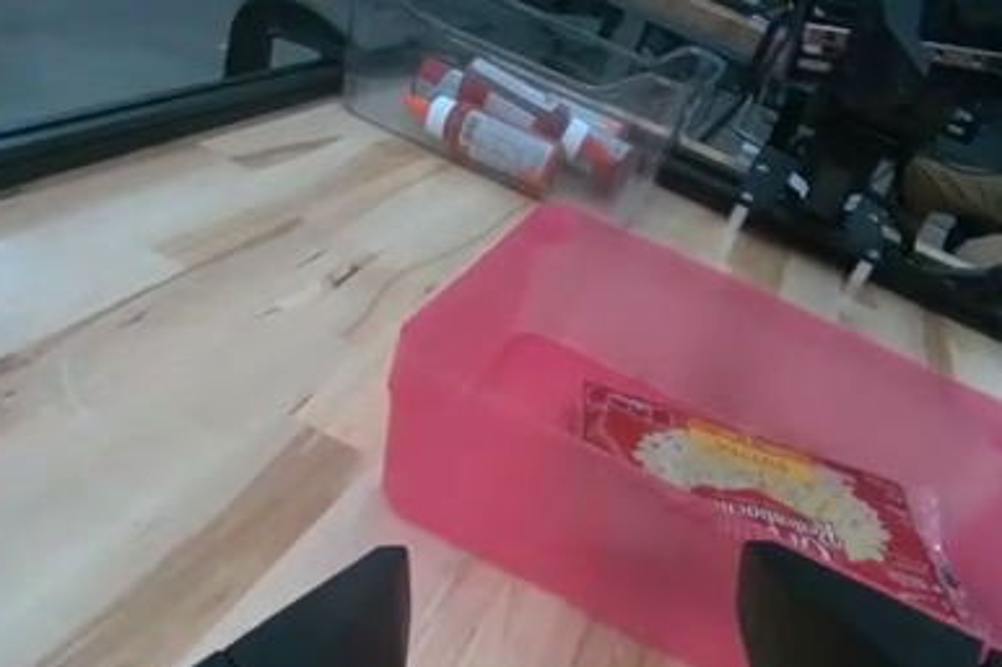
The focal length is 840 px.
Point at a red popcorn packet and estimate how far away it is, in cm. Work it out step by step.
Pixel: (800, 502)
Edges: (581, 416), (943, 560)
Size in pixels = √((943 - 581)² + (560 - 416)²) = 390 px
Actual size ≈ 17.3 cm
Depth = focal length × actual size / size in pixels = 840 × 17.3 / 390 = 37.3 cm
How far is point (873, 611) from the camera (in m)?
0.083
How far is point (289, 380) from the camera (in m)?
0.345
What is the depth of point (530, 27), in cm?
61.8
